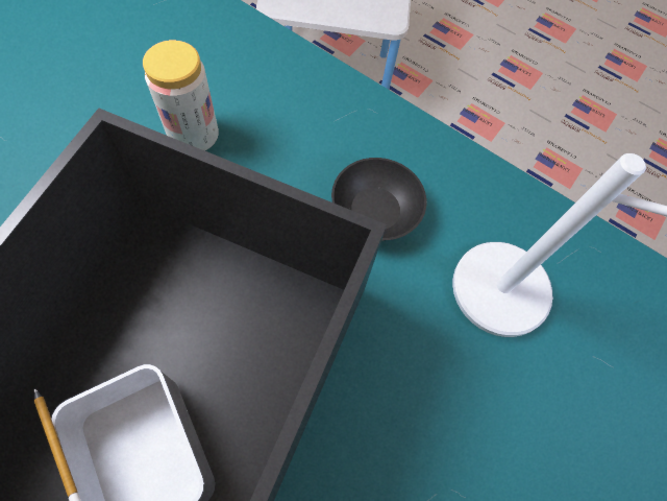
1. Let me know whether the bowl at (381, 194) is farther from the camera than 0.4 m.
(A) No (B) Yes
(B)
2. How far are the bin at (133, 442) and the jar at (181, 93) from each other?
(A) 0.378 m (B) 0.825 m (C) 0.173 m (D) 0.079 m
(A)
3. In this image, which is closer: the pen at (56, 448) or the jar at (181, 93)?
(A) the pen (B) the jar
(A)
